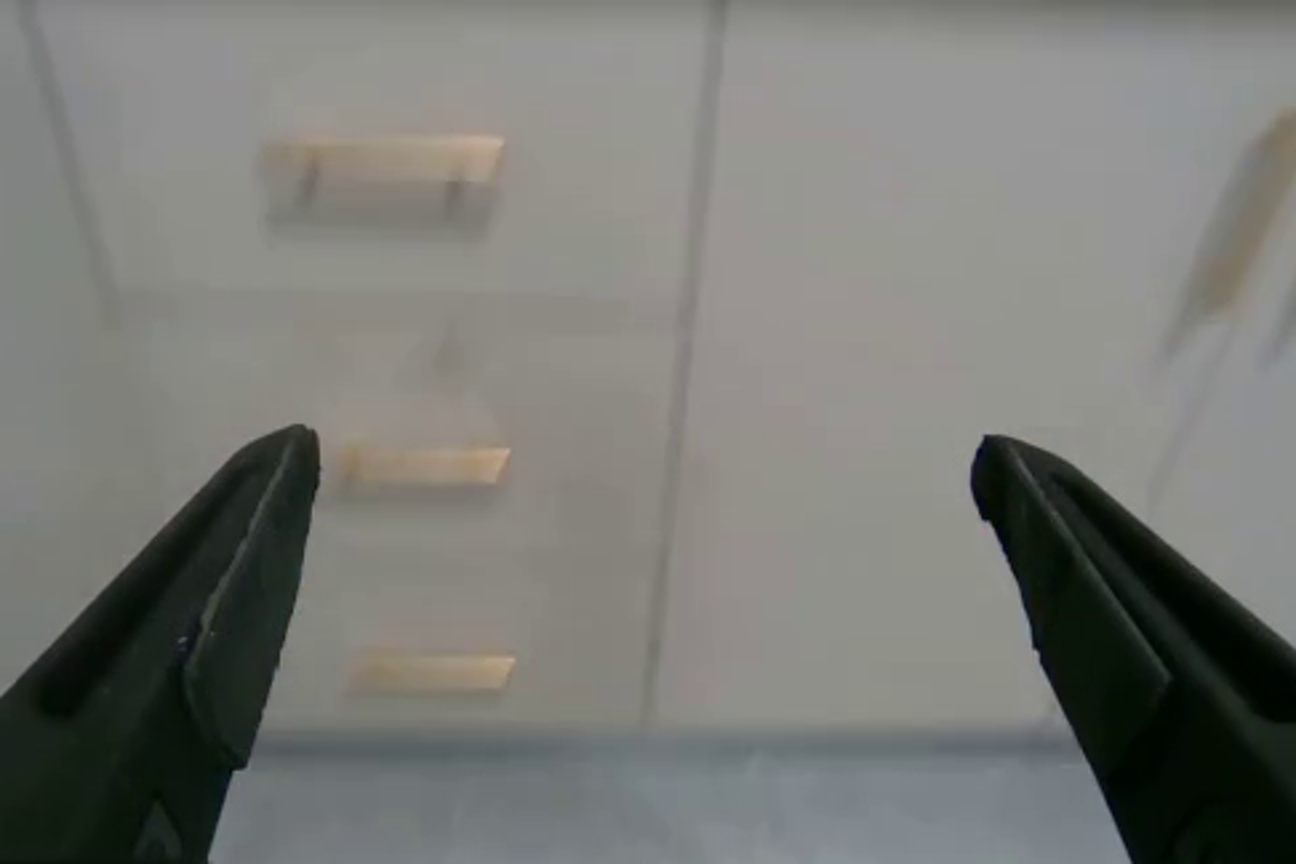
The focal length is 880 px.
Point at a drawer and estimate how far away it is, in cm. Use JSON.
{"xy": [204, 81], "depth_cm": 52.4}
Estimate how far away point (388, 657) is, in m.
0.84
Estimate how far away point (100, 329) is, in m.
0.61
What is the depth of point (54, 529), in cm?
72.3
